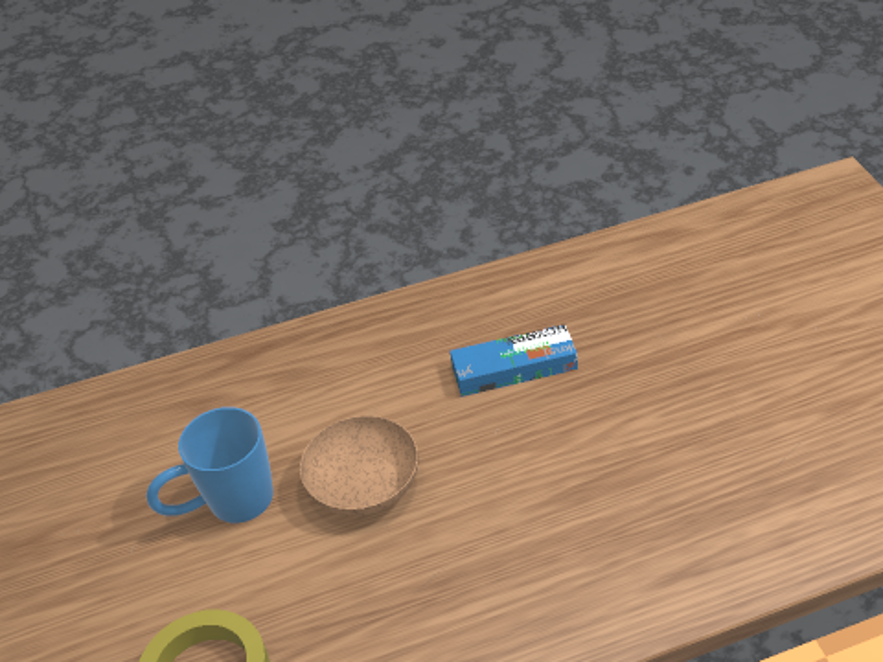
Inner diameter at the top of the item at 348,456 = 4.3 inches
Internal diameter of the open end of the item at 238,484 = 2.7 inches
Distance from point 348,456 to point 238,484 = 4.9 inches
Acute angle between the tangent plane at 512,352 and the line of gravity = 90 deg
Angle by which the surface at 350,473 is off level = 0 deg
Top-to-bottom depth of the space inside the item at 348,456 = 1.2 inches
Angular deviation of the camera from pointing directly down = 45 deg
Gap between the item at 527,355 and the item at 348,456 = 3.2 inches
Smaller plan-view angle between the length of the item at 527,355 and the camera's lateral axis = 12 deg
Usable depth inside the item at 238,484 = 3.1 inches
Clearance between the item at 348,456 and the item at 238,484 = 1.1 inches
